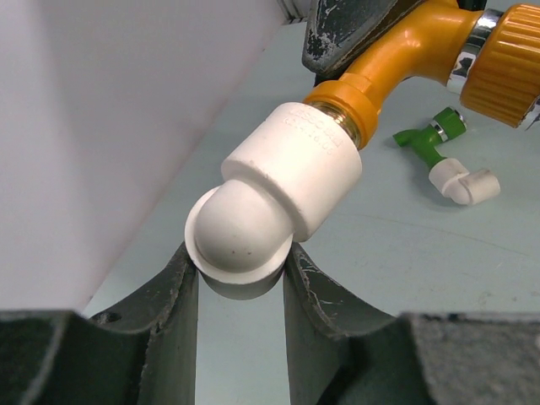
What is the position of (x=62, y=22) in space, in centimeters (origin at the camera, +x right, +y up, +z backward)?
(-33.7, 29.3, -56.9)

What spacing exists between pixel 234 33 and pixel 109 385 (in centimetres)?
86.6

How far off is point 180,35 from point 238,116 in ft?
0.65

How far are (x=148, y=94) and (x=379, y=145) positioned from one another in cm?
44.8

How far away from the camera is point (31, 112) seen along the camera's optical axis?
564 mm

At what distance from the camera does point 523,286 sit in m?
0.35

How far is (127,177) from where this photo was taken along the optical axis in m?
0.70

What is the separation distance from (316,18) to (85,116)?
1.969 ft

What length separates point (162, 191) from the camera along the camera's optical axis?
76.4 cm

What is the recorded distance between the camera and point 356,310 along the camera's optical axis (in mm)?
79

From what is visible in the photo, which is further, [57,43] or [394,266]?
[57,43]

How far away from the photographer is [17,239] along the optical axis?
1.920 feet

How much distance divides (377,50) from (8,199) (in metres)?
0.64

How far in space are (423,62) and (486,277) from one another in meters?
0.31

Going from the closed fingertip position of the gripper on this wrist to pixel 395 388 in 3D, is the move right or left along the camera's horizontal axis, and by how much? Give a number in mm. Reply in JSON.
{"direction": "right", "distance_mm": 25}

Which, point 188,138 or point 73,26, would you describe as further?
point 188,138

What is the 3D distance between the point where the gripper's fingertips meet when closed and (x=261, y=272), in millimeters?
43

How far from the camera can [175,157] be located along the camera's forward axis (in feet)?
2.52

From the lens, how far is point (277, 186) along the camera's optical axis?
0.334 ft

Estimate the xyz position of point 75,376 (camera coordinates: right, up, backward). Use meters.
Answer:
(-0.023, -0.020, -0.041)

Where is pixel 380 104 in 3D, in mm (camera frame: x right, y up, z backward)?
(38, 34, -128)

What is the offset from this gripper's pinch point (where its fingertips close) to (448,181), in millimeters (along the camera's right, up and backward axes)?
(206, 41, -260)

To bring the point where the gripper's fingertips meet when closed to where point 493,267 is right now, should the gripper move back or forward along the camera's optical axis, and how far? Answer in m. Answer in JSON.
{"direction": "forward", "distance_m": 0.226}

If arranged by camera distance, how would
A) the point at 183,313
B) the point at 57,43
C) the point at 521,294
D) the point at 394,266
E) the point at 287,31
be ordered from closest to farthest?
the point at 183,313
the point at 521,294
the point at 394,266
the point at 57,43
the point at 287,31

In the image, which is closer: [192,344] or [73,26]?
[192,344]

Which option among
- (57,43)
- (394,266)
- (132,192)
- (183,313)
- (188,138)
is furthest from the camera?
(188,138)

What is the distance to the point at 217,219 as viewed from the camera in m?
0.10
